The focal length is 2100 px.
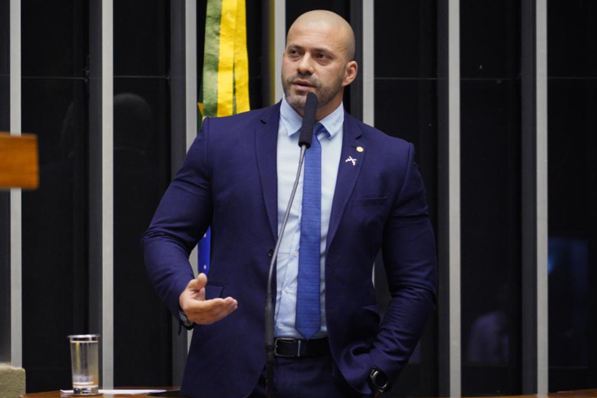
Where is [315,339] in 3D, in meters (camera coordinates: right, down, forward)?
(0.04, 0.31, 4.71)

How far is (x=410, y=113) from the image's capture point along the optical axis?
415 inches

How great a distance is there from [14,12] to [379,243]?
188 inches

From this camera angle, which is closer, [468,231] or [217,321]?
[217,321]

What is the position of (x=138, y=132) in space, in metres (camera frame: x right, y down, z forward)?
(-0.78, -0.32, 10.17)

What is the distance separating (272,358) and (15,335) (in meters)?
5.35

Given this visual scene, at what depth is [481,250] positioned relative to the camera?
10.6 m

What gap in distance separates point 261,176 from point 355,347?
1.48ft

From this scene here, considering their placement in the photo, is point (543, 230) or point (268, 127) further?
point (543, 230)

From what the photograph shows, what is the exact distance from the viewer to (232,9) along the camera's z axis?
25.7ft

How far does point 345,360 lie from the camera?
186 inches

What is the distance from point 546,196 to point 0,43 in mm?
2674

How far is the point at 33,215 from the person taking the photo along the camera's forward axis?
392 inches

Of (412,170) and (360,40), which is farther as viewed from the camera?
(360,40)

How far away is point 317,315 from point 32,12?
5560 millimetres

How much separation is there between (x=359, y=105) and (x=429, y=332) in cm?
127

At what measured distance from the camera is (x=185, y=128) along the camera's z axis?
976cm

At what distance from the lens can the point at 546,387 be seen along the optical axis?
1012cm

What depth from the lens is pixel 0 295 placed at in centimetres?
964

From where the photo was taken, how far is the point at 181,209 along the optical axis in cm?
493

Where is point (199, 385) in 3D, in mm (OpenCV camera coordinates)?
(-225, 427, 4800)
